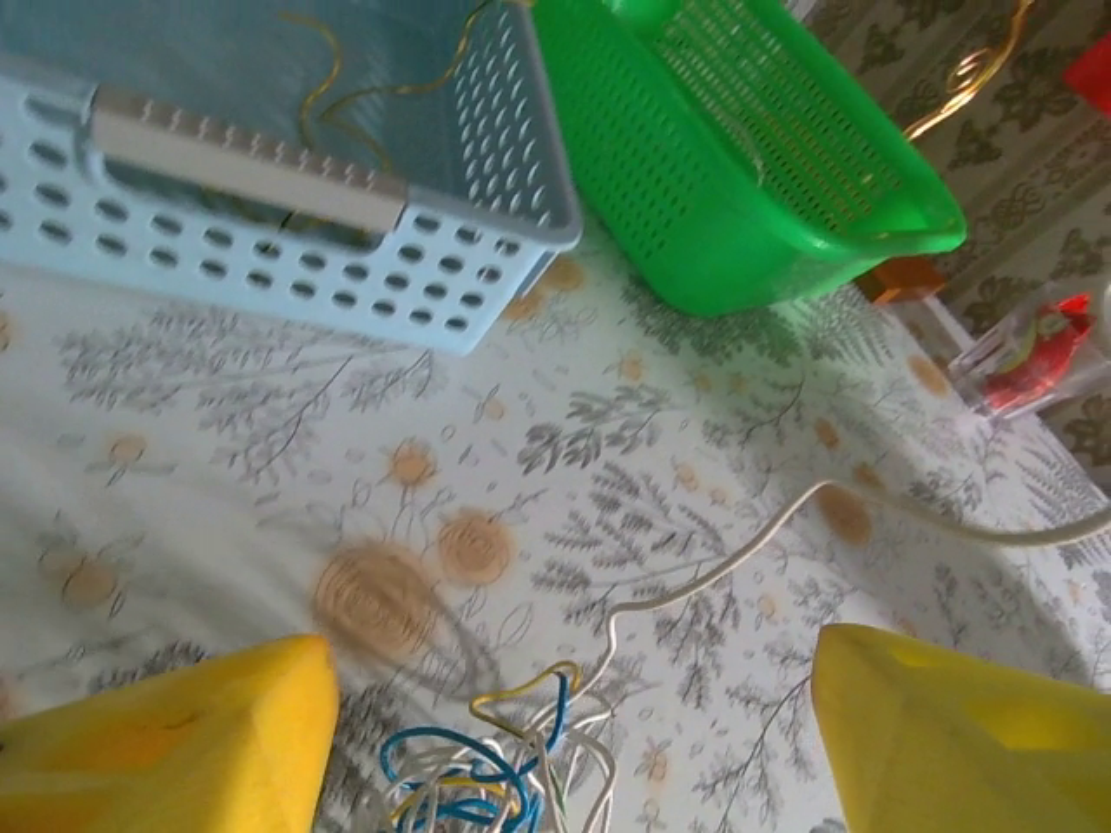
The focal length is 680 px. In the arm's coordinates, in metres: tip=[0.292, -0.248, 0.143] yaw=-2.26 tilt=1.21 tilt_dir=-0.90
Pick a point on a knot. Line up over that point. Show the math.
Knot: pixel (478, 781)
Where the gripper would land: (347, 818)
Offset right in the image ~ 0.032 m
Offset up in the image ~ 0.010 m
Image right, in the arm's axes = (cos(yaw), sin(yaw)) = (cos(-2.26), sin(-2.26)) = (-0.636, -0.772)
Image up, in the arm's axes = (-sin(yaw), cos(yaw)) = (0.772, -0.636)
Move = offset right * image right + offset up * image up = 0.032 * (-0.636, -0.772) + 0.010 * (0.772, -0.636) = (-0.013, -0.031) m
Goal = tip + move = (0.292, -0.248) + (-0.013, -0.031) = (0.279, -0.279) m
Length of the move = sqrt((-0.013)**2 + (-0.031)**2) = 0.034 m
Already lined up (within 0.02 m)? 0.034 >= 0.02, so no
